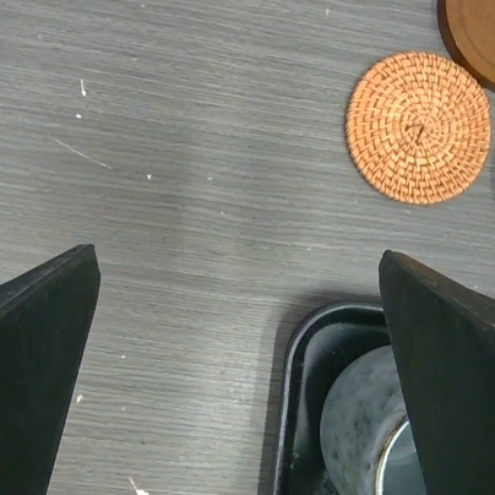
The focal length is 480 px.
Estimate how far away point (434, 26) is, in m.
0.315
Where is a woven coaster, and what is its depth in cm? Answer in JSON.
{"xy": [418, 115], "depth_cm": 30.4}
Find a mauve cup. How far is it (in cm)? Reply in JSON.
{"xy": [369, 451], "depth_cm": 20.9}
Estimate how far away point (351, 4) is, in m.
0.310
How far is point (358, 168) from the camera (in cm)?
30.0
